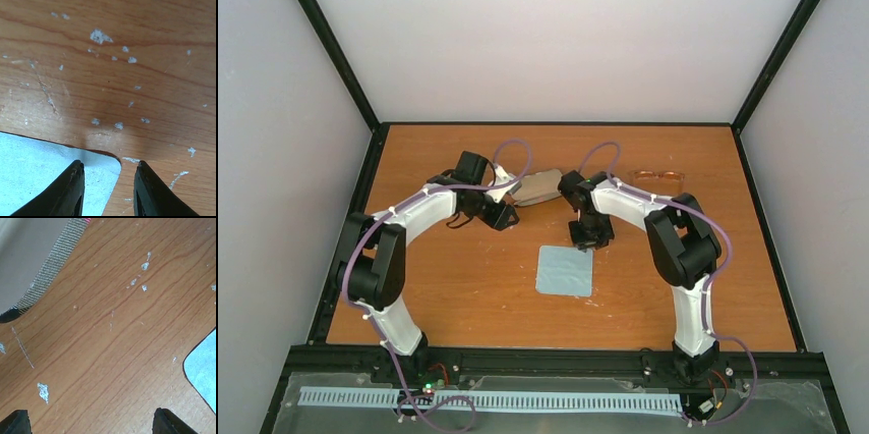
(1) At what distance from the camera does the case at <27, 247> appear? Answer in mm. Leave out the unit.
Solution: 153
(2) Please tell me the depth of the point at <149, 408> as seen from the camera. Answer in mm. Leave out the unit.
Solution: 179
(3) Tell me how far into the scene the point at <5, 247> sits, measured from the camera. Answer in mm. Leave out the unit.
Solution: 156
(4) What depth does the camera see the point at <96, 294> at? Answer in mm. Leave out the unit.
Solution: 179
(5) Which is closer: the point at <0, 387>, the point at <118, 225>?
Solution: point at <0, 387>
(6) Along the viewing direction, how far away is the point at <138, 369>? Answer in mm. Leave out the unit.
Solution: 181
